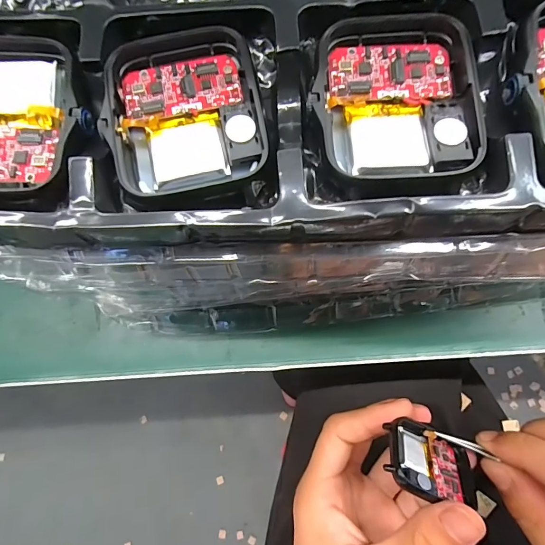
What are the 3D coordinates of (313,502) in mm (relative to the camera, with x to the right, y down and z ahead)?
(22, 121, 192)

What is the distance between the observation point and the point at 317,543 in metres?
0.183

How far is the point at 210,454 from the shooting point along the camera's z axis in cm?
82.8

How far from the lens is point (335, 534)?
0.184 meters

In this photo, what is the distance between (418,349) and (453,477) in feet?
0.211

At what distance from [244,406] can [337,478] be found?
696 millimetres

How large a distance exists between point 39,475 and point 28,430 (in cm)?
10.4

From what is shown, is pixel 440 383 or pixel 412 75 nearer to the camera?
pixel 412 75

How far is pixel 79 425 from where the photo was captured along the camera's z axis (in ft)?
2.817

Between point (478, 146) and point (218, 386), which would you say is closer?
point (478, 146)

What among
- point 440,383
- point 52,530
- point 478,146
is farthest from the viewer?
point 52,530

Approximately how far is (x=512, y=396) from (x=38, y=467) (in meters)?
1.089

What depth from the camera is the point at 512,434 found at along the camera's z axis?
0.182 m

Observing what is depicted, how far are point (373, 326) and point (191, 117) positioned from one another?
14.4 centimetres

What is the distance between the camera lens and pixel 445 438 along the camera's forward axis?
19.3 centimetres

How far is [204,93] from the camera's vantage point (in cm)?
9.4

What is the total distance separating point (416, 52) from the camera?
9.1 centimetres

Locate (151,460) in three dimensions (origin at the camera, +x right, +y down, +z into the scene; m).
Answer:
(-0.273, 0.425, 0.827)

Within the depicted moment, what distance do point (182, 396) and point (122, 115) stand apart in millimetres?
852

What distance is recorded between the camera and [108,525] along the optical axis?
794mm

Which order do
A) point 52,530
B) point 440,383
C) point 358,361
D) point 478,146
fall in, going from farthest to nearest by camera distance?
point 52,530 > point 440,383 > point 358,361 > point 478,146

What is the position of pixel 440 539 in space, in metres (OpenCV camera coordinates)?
(0.073, 0.116, 0.160)

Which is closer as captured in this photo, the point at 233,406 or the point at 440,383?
the point at 440,383
